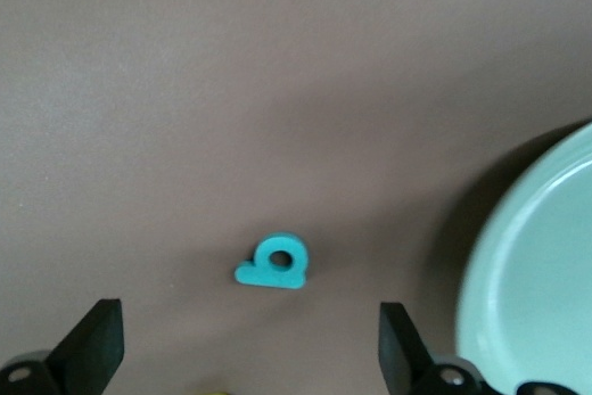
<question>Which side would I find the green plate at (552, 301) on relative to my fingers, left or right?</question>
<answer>Right</answer>
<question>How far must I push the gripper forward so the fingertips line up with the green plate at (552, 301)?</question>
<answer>Around 0.040 meters</answer>
